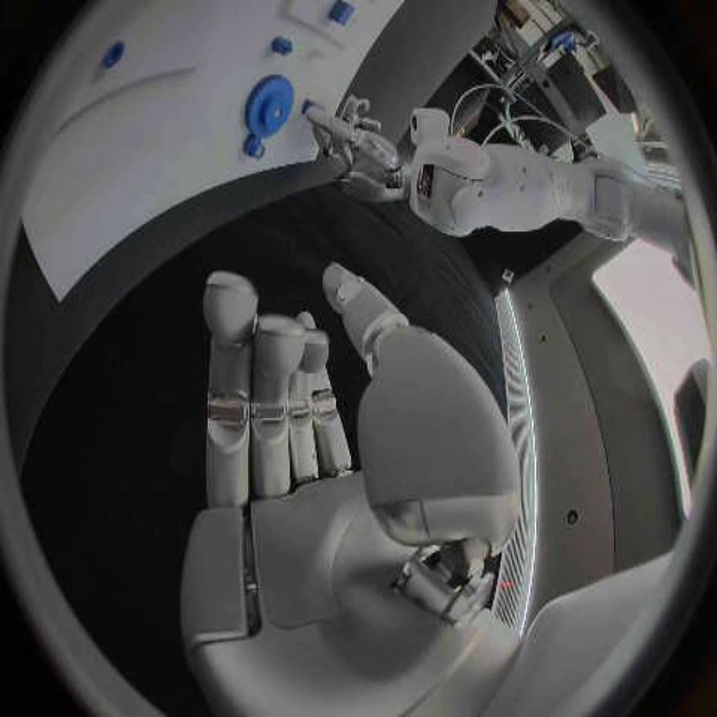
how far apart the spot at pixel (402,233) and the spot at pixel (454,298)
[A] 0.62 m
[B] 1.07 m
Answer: A
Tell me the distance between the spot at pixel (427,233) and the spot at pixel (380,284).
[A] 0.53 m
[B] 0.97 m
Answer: B
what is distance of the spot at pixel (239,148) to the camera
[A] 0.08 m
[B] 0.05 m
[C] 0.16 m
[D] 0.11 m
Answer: C
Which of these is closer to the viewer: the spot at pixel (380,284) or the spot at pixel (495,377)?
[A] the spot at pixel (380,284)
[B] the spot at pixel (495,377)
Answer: A
